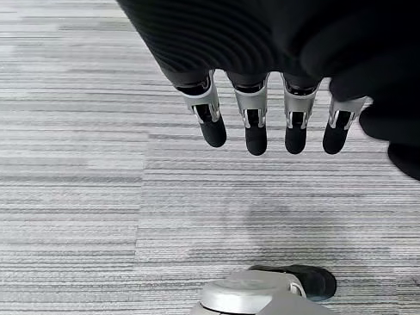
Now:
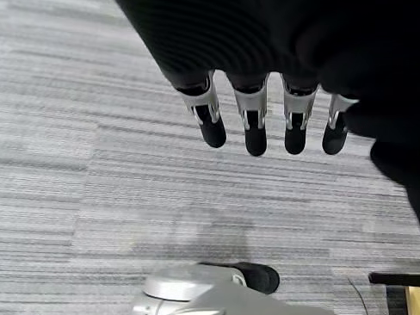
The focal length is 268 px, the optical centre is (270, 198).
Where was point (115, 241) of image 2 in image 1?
[173, 248]
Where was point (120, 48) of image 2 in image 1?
hidden
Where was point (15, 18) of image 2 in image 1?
[64, 39]
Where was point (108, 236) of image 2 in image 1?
[165, 243]
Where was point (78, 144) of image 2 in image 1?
[132, 156]
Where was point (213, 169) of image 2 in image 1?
[260, 170]
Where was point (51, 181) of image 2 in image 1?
[111, 194]
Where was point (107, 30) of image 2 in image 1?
hidden
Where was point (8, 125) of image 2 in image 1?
[69, 143]
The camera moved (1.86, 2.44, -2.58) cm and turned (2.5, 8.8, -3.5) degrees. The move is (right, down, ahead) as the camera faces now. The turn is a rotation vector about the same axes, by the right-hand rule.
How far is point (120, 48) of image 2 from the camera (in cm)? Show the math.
In image 1: hidden, so can't triangulate
Estimated depth ≈ 63.1 cm
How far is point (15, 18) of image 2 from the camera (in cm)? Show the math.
In image 1: (64, 39)
Lens distortion: small
With the camera's turn undone = (64, 39) rotated by (-2.5, -8.8, 3.5) degrees = (8, 19)
Shift in x = 8 - 15 = -7 px, too small to triangulate
Estimated depth ≈ 59.7 cm
